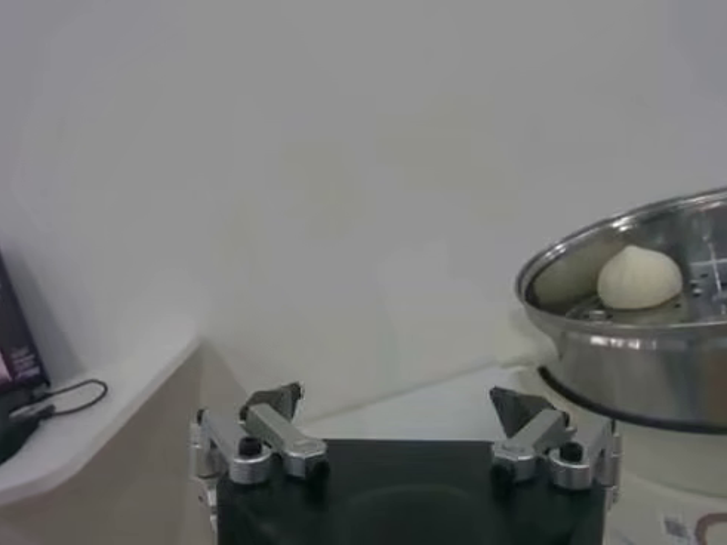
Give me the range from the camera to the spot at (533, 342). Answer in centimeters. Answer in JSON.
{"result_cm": 37}
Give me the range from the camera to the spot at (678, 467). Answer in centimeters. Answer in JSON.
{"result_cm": 31}
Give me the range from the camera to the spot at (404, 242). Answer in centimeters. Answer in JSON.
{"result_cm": 73}
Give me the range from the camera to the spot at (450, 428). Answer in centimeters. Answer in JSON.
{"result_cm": 65}
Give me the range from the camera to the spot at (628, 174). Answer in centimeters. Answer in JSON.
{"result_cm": 67}
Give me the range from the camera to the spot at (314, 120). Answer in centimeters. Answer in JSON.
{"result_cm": 70}
